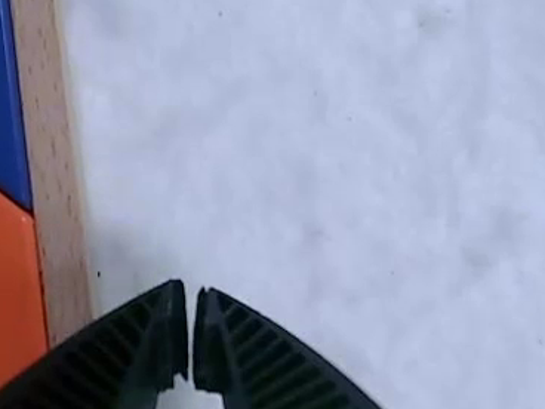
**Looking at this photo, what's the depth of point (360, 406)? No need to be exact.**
10 cm

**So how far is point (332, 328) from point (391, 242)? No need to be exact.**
2 cm

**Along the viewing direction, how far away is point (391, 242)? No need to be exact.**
15 cm

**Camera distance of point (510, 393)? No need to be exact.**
15 cm

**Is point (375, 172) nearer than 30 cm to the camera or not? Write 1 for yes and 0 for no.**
1

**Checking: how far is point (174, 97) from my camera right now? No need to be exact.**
15 cm

